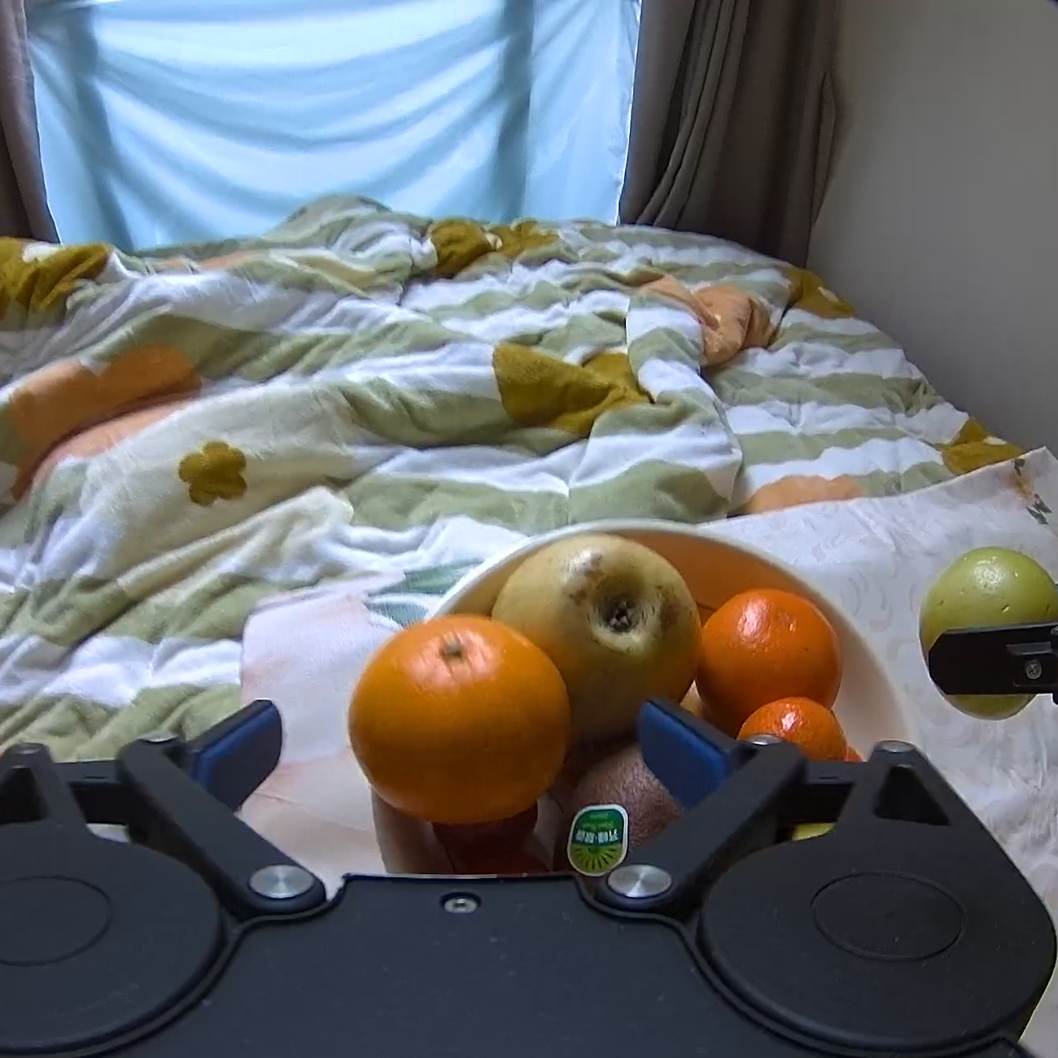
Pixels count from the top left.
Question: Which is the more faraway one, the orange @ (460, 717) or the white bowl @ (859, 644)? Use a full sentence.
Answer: From the camera's viewpoint, the farther of the orange @ (460, 717) and the white bowl @ (859, 644) is the white bowl.

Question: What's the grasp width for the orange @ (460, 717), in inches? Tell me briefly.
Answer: The orange @ (460, 717) has a width of 2.2 in.

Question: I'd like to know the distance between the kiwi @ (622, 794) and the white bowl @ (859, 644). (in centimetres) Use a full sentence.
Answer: Measured point to point, the kiwi @ (622, 794) and the white bowl @ (859, 644) are 12.4 cm apart.

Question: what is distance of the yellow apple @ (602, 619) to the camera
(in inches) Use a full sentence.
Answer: From where the picture was taken, the yellow apple @ (602, 619) is about 6.8 in away.

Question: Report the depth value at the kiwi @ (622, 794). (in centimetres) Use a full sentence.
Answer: Seen from the camera, the kiwi @ (622, 794) lies at a depth of 15.4 cm.

